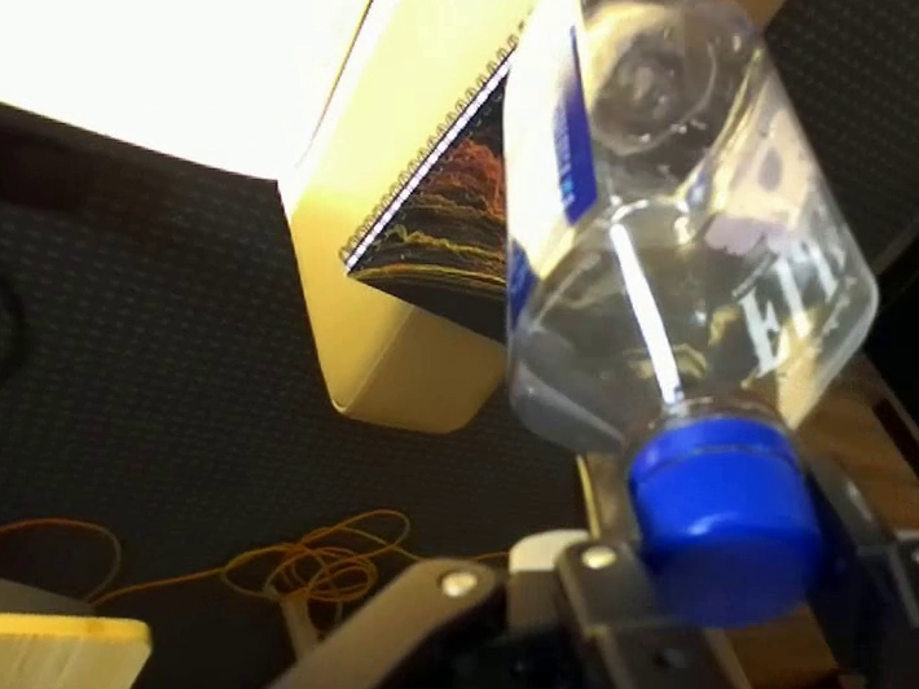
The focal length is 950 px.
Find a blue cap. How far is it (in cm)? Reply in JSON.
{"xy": [721, 496], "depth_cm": 14.5}
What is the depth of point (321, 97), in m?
0.740
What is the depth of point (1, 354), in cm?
135.9
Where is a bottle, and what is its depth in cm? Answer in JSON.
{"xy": [691, 295], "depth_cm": 17.3}
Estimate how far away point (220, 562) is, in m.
1.894
